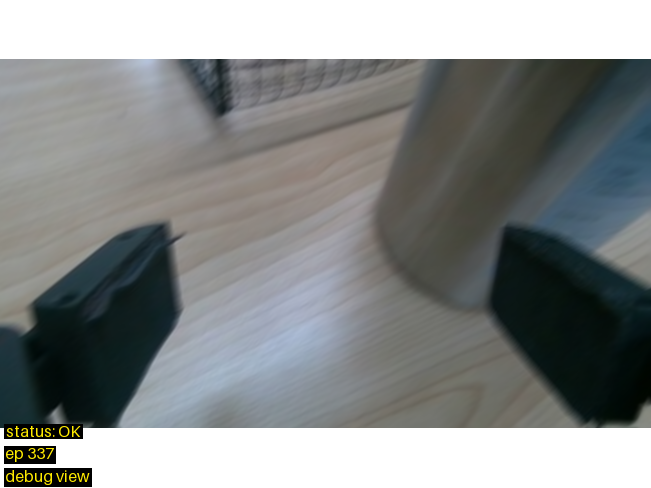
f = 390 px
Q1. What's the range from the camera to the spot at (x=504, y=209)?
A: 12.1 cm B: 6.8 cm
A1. A: 12.1 cm

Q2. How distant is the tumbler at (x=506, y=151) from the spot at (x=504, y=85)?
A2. 1.8 cm

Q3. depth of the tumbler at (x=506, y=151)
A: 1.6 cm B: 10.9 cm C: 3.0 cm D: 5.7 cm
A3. B: 10.9 cm

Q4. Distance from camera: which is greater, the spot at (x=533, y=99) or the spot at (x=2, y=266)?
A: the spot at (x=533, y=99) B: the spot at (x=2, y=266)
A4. B: the spot at (x=2, y=266)

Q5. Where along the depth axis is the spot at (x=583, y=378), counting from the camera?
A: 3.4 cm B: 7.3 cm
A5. B: 7.3 cm

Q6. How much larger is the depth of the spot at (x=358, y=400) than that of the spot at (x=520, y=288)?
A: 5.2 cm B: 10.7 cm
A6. A: 5.2 cm

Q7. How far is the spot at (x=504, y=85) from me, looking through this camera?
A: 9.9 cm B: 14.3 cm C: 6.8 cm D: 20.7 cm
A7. A: 9.9 cm

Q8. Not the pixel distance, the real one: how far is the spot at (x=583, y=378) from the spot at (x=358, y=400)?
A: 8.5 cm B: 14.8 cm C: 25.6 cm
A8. A: 8.5 cm

